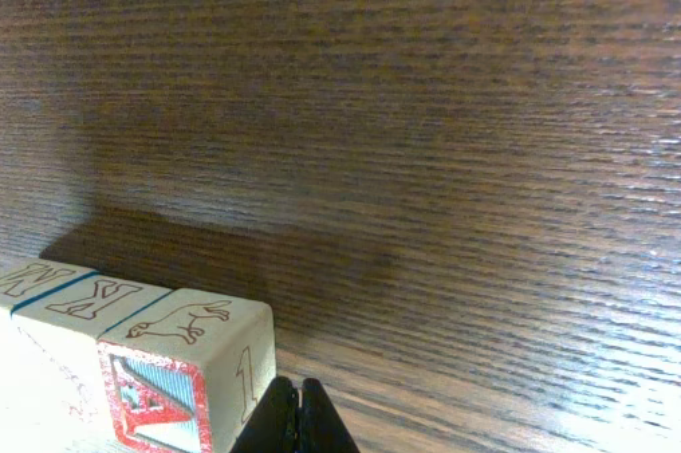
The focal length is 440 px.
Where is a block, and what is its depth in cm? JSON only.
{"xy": [188, 363], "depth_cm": 8.7}
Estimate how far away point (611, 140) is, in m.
0.073
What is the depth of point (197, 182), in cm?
11.1
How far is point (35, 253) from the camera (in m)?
0.147
